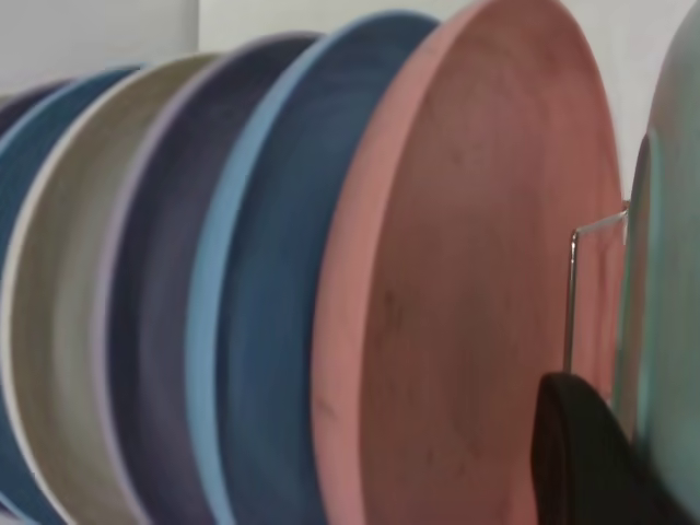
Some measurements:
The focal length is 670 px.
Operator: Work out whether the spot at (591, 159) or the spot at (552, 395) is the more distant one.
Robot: spot at (591, 159)
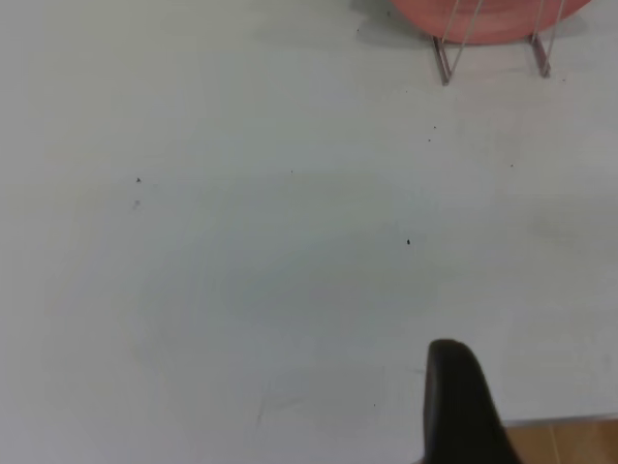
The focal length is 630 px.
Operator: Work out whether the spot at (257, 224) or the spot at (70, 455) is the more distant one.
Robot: spot at (257, 224)
